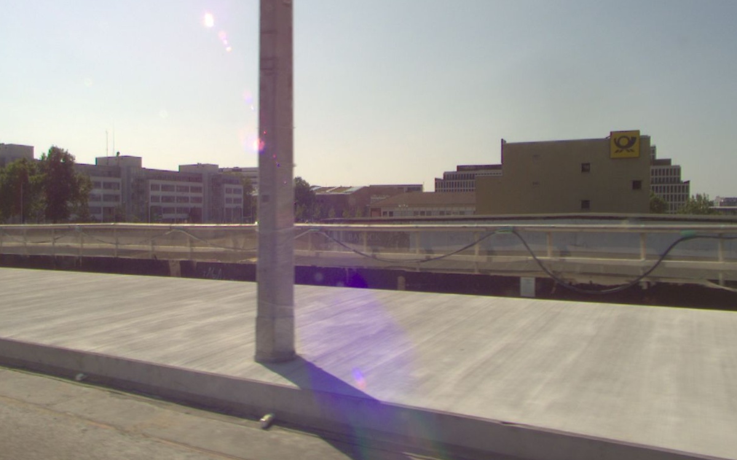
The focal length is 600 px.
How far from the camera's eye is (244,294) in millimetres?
9926

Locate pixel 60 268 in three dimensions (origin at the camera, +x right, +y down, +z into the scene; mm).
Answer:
(-8166, 999, 15230)

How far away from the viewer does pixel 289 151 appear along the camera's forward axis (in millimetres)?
5610

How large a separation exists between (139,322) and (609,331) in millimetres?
5653

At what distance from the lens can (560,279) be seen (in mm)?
9763

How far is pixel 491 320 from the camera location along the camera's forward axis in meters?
7.68

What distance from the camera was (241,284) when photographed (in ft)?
36.8

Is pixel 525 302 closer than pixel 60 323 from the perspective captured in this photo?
No

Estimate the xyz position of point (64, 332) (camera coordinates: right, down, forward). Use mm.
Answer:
(-3620, 1179, 6854)

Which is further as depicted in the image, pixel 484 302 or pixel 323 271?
pixel 323 271

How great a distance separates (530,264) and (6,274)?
456 inches

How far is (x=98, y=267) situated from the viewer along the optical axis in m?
14.6

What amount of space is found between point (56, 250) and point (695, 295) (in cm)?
1439

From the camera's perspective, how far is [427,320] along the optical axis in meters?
7.61

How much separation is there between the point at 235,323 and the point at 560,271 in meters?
5.23

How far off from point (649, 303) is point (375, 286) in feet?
14.3

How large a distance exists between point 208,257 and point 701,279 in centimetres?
901

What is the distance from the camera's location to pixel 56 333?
22.4 ft

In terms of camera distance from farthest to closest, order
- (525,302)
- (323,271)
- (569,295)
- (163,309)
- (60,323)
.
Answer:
(323,271)
(569,295)
(525,302)
(163,309)
(60,323)

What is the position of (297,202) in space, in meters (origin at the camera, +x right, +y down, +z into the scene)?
(-0.67, -0.25, 5.57)

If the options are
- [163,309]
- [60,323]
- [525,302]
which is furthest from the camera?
[525,302]

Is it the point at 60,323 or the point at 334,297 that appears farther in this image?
the point at 334,297

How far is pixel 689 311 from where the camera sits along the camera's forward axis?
8297mm
